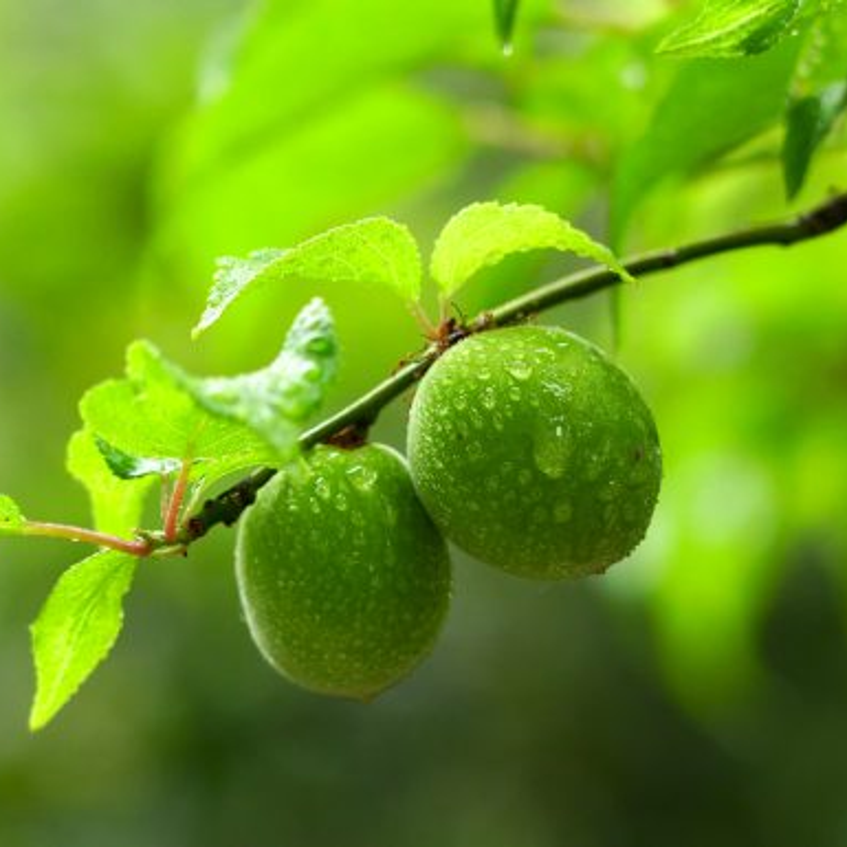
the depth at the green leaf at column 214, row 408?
10.5 in
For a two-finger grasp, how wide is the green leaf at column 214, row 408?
0.7 in
